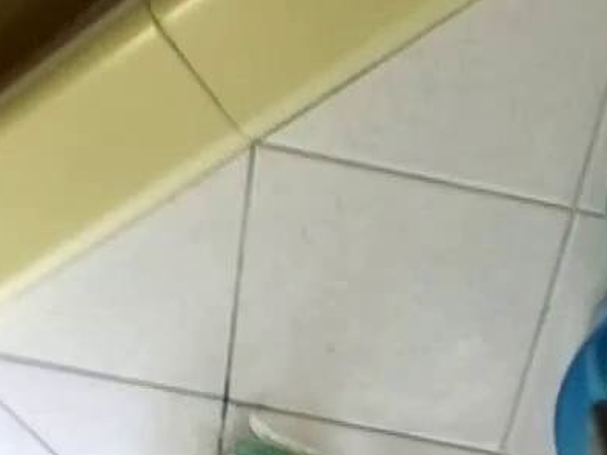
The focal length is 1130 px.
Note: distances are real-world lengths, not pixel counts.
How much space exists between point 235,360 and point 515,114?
0.464 feet

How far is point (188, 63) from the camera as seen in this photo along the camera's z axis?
0.370 metres

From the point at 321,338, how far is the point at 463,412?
2.40 inches

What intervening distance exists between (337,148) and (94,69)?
8.0cm

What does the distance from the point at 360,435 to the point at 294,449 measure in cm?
2.7

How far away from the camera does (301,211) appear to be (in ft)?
1.282

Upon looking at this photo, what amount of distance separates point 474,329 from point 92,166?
0.142 m

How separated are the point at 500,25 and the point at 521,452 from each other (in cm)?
16.7

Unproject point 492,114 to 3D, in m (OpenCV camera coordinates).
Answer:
(0.061, -0.036, 0.364)

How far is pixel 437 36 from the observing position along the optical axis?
35.6cm

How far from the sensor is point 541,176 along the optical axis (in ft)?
1.214

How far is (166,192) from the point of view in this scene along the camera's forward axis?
394mm

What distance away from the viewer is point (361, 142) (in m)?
0.376

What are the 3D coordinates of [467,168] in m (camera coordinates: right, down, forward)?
(0.055, -0.019, 0.373)

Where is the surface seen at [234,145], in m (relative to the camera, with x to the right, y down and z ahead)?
(-0.022, -0.026, 0.382)

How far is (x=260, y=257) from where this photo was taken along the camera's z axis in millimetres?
402

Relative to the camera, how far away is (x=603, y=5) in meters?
0.343

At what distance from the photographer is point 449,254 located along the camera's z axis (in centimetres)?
38.9
